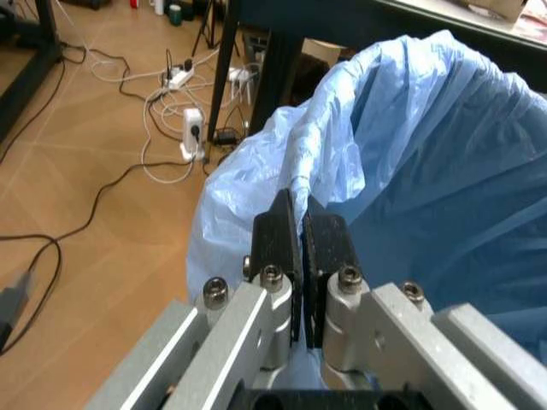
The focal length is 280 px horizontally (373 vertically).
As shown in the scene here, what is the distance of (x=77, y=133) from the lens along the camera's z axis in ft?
3.84

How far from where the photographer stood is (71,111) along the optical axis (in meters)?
1.24

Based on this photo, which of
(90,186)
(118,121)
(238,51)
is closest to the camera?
(90,186)

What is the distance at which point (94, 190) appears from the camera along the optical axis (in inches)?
40.34

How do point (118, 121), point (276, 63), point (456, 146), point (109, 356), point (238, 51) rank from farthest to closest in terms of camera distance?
1. point (238, 51)
2. point (118, 121)
3. point (109, 356)
4. point (276, 63)
5. point (456, 146)

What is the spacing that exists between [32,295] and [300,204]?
972 millimetres

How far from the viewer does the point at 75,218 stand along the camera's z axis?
0.94 metres

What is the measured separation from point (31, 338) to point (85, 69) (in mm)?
1148

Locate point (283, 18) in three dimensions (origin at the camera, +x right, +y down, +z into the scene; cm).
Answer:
(1.1, -13.7, 26.9)

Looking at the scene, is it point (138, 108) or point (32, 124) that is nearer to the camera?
point (32, 124)

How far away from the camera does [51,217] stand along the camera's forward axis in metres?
0.92

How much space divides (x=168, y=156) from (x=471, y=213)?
1.20 m

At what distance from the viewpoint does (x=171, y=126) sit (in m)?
1.34

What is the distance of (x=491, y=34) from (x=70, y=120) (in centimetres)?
145.8

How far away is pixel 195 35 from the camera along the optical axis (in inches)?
79.65

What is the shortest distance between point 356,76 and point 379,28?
16.4 centimetres

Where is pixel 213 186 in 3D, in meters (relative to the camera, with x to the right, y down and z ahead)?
(-0.029, -0.007, 0.137)

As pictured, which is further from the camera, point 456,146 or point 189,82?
point 189,82

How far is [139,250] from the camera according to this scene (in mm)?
929

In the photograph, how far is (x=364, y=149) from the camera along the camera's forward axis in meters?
0.18

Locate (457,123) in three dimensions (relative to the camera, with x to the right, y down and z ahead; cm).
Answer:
(12.0, -3.9, 17.8)

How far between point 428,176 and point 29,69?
1.63 m

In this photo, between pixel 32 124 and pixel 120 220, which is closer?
pixel 120 220
